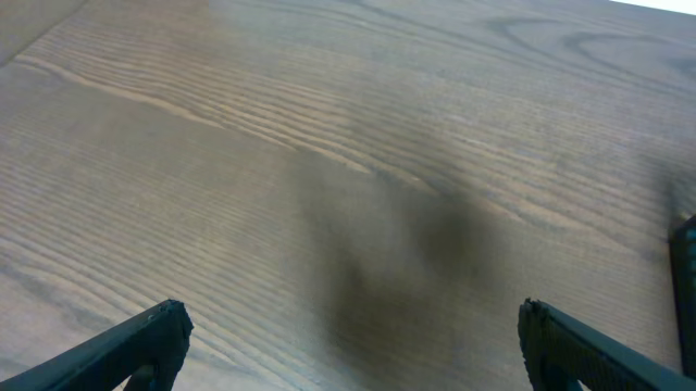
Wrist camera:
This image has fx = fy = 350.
(1) Pixel column 556, row 229 is less than 18 cm from camera, true?
1: No 2: Yes
Solution: 1: No
(2) I'd like the distance from the camera to pixel column 77, row 21.
1: 79.9 cm 2: 25.1 cm 3: 142.3 cm 4: 44.8 cm
Solution: 4: 44.8 cm
(3) quick q: pixel column 384, row 279 under 40 cm from the cam?
1: Yes 2: No
Solution: 1: Yes
(4) camera to pixel column 268, row 343 distance pls
1: 13.0 cm 2: 6.8 cm 3: 25.1 cm
Solution: 3: 25.1 cm
